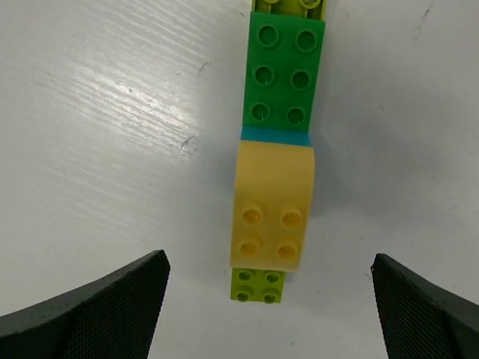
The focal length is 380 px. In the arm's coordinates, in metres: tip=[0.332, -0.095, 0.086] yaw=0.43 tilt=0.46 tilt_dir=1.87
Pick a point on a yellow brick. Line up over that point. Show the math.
Yellow brick: at (273, 206)
Going straight down, the gripper lands at: (268, 240)
Error right in the picture ~ 0.002 m
Error up in the picture ~ 0.016 m
Picture right, in the arm's axes = (cos(yaw), sin(yaw)) = (cos(0.43), sin(0.43)) = (0.909, 0.417)
Picture up, in the arm's axes = (-sin(yaw), cos(yaw)) = (-0.417, 0.909)
Move = error right * picture right + error up * picture up = 0.002 * (0.909, 0.417) + 0.016 * (-0.417, 0.909) = (-0.005, 0.015) m
New position = tip + move = (0.332, -0.095) + (-0.005, 0.015) = (0.327, -0.080) m
Distance to move = sqrt((-0.005)**2 + 0.015**2) = 0.016 m
Lined up before the move (within 0.02 m)? 0.016 < 0.02, so yes
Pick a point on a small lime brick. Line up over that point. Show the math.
Small lime brick: at (258, 284)
Going straight down, the gripper lands at: (268, 240)
Error right in the picture ~ -0.005 m
Error up in the picture ~ -0.053 m
Picture right, in the arm's axes = (cos(yaw), sin(yaw)) = (cos(0.43), sin(0.43)) = (0.909, 0.417)
Picture up, in the arm's axes = (-sin(yaw), cos(yaw)) = (-0.417, 0.909)
Move = error right * picture right + error up * picture up = -0.005 * (0.909, 0.417) + (-0.053) * (-0.417, 0.909) = (0.018, -0.050) m
New position = tip + move = (0.332, -0.095) + (0.018, -0.050) = (0.350, -0.145) m
Distance to move = sqrt(0.018**2 + (-0.050)**2) = 0.053 m
Lined up before the move (within 0.02 m)? 0.053 >= 0.02, so no
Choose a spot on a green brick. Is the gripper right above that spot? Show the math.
Green brick: at (285, 75)
Going straight down, the gripper lands at: (268, 240)
Error right in the picture ~ 0.008 m
Error up in the picture ~ 0.063 m
Picture right, in the arm's axes = (cos(yaw), sin(yaw)) = (cos(0.43), sin(0.43)) = (0.909, 0.417)
Picture up, in the arm's axes = (-sin(yaw), cos(yaw)) = (-0.417, 0.909)
Move = error right * picture right + error up * picture up = 0.008 * (0.909, 0.417) + 0.063 * (-0.417, 0.909) = (-0.019, 0.061) m
New position = tip + move = (0.332, -0.095) + (-0.019, 0.061) = (0.313, -0.034) m
Distance to move = sqrt((-0.019)**2 + 0.061**2) = 0.064 m
Lined up (within 0.02 m)? 0.064 >= 0.02, so no
